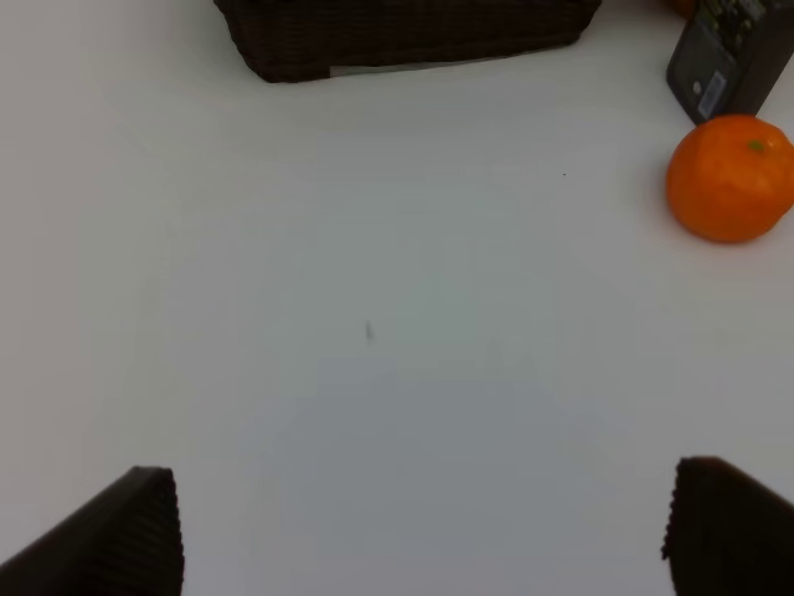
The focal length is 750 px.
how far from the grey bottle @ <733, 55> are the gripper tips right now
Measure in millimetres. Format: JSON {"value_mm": 420}
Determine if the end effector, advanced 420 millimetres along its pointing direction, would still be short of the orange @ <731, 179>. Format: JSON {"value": false}
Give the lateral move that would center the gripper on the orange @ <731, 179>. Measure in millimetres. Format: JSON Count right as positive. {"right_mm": 184}
